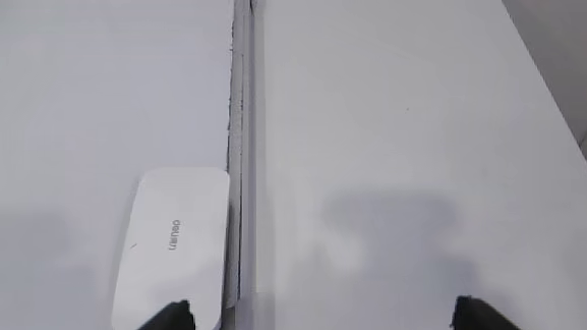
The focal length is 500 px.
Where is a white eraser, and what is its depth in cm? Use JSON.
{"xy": [173, 260], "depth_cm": 30.0}
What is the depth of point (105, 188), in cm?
37.8
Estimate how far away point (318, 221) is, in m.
0.38
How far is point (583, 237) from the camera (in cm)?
37.9
